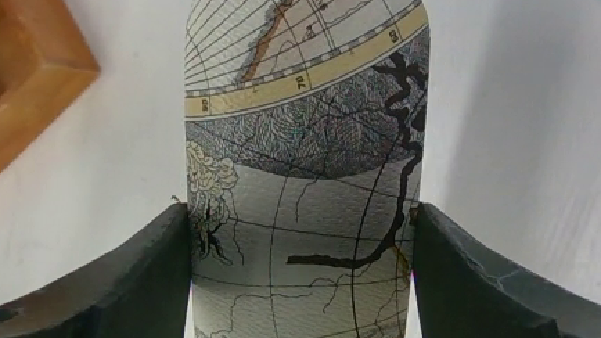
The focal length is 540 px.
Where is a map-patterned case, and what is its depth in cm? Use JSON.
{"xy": [306, 43], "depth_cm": 12.0}
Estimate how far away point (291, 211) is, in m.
0.128
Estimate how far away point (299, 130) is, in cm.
12.4
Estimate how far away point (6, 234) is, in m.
0.395
